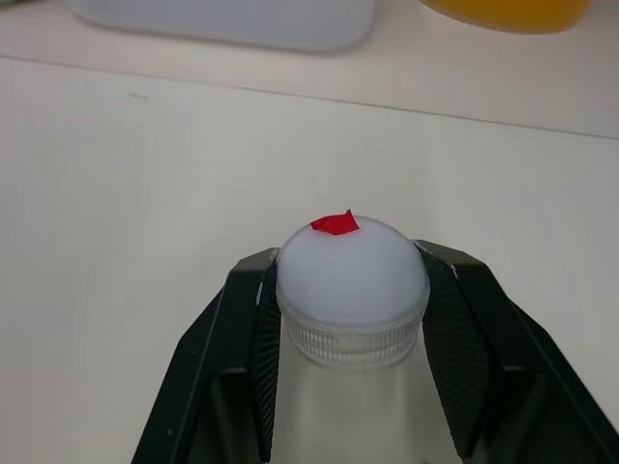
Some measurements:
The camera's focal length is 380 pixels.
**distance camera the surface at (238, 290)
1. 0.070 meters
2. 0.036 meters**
1

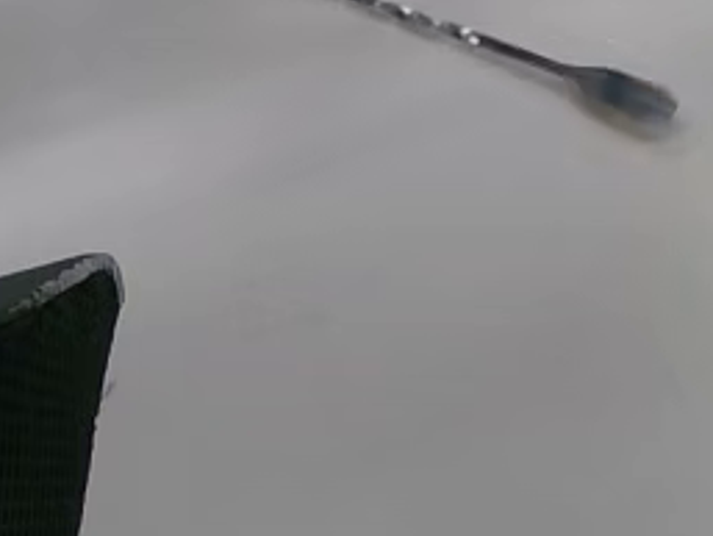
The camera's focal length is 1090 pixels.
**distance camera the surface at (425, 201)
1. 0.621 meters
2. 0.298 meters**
2

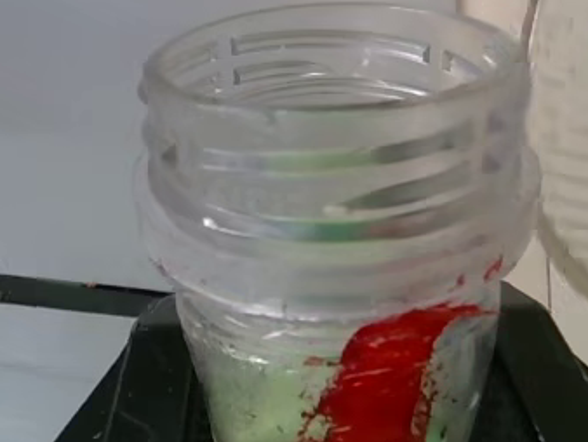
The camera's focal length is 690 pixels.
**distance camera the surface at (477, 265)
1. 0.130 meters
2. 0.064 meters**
2

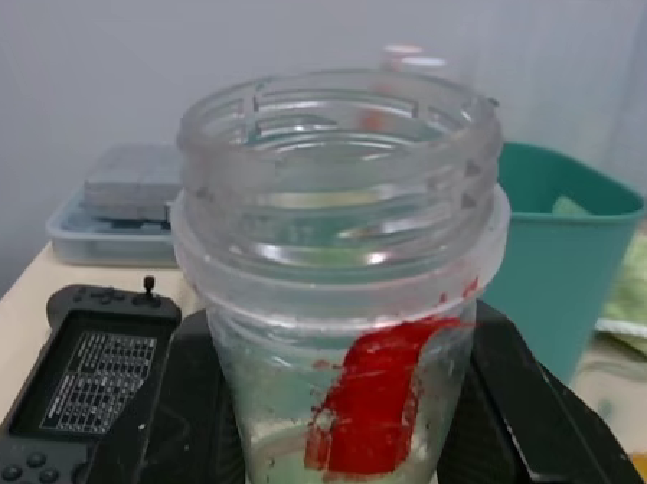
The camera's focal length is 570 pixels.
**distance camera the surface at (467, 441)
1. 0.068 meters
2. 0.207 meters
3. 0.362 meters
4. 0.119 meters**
1

